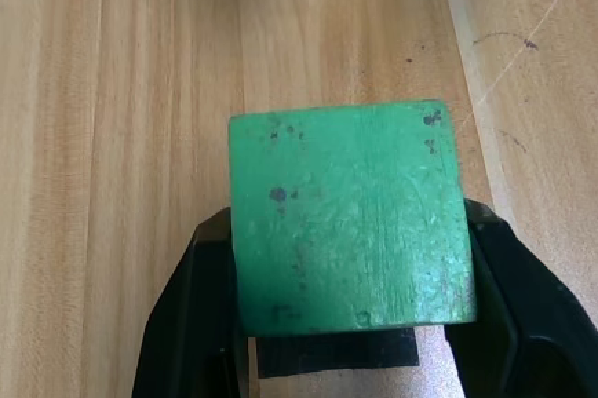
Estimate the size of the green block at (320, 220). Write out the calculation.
Real span ≈ 4.3 cm
Edge pixels: (233, 227), (464, 209)
Apparent span = √((464 - 233)² + (227 - 209)²) = 232 px
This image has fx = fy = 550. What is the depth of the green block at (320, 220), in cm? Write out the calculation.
Depth = focal length × real span / apparent span = 550 × 4.3 / 232 = 10.2 cm
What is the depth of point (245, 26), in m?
0.210
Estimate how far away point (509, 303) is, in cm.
8.6
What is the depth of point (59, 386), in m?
0.174
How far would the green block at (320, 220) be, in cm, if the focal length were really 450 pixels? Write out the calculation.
Depth = focal length × real span / apparent span = 450 × 4.3 / 232 = 8.3 cm
